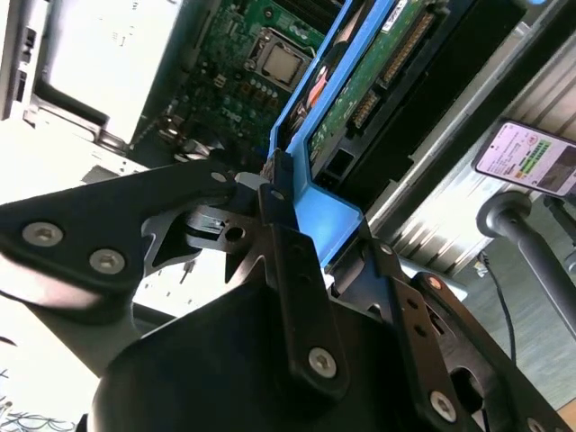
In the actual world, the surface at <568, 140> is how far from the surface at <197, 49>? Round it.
49 centimeters
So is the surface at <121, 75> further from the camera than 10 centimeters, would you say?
yes
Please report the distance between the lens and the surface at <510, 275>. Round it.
171 centimeters
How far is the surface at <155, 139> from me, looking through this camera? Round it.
36 centimeters
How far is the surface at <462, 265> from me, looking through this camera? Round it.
60 centimeters
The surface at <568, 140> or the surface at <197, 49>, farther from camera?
the surface at <568, 140>
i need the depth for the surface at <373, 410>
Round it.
7 centimeters
